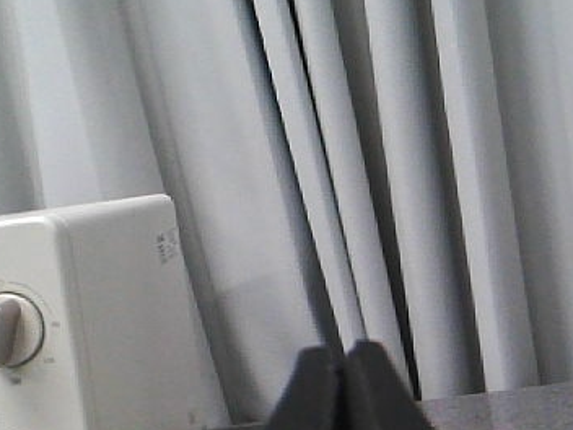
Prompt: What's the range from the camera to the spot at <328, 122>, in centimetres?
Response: The camera is separated from the spot at <328, 122> by 69.5 centimetres.

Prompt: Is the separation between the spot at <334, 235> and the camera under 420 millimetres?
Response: Nope.

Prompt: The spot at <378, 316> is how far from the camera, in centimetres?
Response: The spot at <378, 316> lies at roughly 70.0 centimetres from the camera.

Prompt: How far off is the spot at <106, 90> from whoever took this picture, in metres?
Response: Seen from the camera, the spot at <106, 90> lies at a depth of 0.729 metres.

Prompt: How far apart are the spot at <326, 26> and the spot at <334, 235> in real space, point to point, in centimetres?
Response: The 3D distance between the spot at <326, 26> and the spot at <334, 235> comes to 18.3 centimetres.

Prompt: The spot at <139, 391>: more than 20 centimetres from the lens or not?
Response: Yep.

